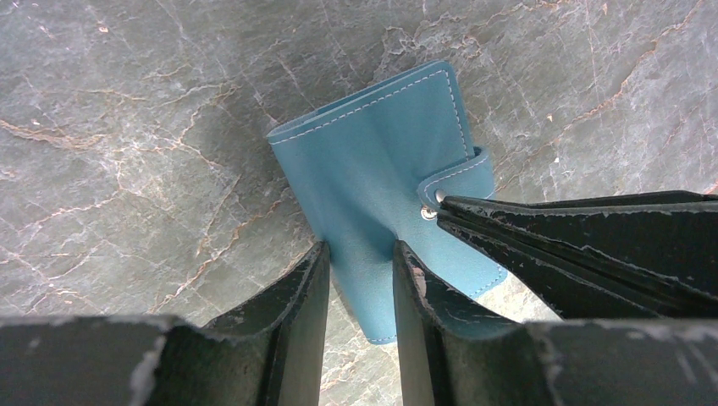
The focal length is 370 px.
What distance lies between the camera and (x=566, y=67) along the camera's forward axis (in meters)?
0.180

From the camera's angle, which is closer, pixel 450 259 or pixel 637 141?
pixel 450 259

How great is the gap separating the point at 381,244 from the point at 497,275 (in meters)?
0.062

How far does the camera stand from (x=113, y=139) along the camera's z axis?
0.123m

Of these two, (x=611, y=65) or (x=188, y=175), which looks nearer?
(x=188, y=175)

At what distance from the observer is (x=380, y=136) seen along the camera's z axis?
5.18 inches

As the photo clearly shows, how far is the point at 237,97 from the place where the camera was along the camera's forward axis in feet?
0.434

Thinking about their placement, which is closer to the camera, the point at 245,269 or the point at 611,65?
the point at 245,269

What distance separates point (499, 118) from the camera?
175 mm

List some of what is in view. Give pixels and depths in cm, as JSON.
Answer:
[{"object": "card holder", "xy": [373, 161], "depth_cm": 13.4}]

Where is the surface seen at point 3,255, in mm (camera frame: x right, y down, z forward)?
(-120, 17, 121)

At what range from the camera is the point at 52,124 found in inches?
4.55

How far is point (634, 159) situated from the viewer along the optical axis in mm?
217

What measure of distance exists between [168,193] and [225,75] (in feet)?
0.156

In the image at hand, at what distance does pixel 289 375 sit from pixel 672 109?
263 millimetres

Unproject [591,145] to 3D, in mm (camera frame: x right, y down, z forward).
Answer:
(125, -32, 201)

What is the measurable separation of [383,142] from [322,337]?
0.227 feet

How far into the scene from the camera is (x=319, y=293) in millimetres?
108
